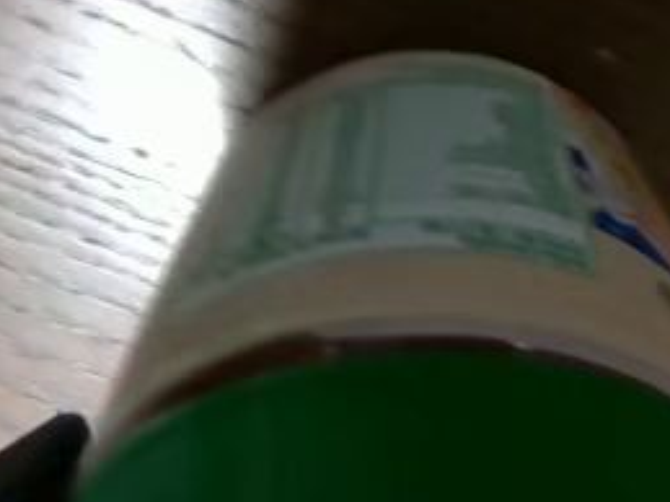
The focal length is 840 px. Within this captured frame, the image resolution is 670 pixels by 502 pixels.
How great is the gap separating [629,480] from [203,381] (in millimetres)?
32

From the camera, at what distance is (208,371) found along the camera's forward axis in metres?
0.066

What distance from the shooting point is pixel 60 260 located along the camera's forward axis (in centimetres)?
13.7

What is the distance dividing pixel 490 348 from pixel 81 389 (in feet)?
0.355

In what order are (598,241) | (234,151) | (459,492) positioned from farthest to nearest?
1. (234,151)
2. (598,241)
3. (459,492)

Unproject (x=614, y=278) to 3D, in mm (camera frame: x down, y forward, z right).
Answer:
(2, 70, 24)

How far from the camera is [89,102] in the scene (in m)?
0.121

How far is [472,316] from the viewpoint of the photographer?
6.2 cm

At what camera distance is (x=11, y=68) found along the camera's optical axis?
0.120 m

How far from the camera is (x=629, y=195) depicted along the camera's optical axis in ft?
0.304

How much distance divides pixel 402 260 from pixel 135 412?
2.4 centimetres

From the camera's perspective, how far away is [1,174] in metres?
0.129

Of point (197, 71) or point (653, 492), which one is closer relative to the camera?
point (653, 492)

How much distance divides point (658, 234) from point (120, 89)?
0.075 metres

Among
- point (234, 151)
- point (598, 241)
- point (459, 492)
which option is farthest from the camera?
point (234, 151)

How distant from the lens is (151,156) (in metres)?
0.125

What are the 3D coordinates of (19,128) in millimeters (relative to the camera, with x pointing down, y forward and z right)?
(-18, 125, -45)

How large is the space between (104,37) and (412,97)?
0.046 metres

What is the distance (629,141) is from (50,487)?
8.5cm

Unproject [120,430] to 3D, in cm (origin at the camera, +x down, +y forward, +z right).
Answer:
(1.4, 7.0, -1.7)

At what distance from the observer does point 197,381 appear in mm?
66

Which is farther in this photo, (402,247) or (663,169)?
(663,169)
